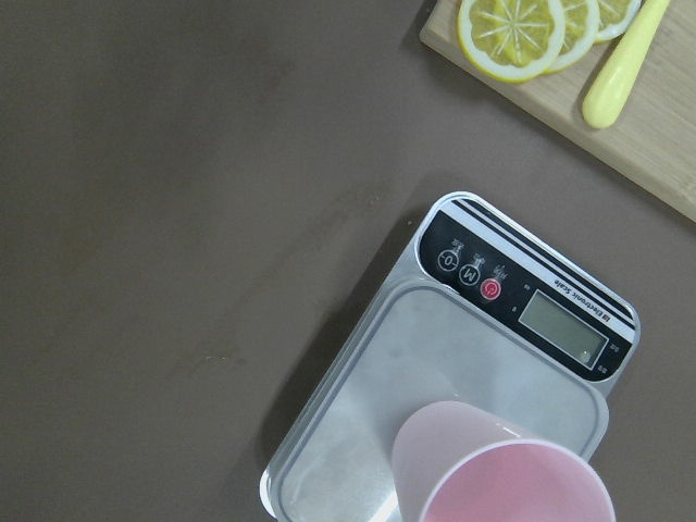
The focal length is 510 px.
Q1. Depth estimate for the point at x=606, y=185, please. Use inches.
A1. 12.3 inches

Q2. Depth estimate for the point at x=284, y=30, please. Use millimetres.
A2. 280 millimetres

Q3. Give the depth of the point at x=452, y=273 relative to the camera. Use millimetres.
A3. 277 millimetres

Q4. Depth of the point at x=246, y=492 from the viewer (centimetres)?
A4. 28.8 centimetres

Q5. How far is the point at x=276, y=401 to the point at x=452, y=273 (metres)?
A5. 0.123 metres

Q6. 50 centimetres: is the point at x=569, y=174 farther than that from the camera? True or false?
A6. false

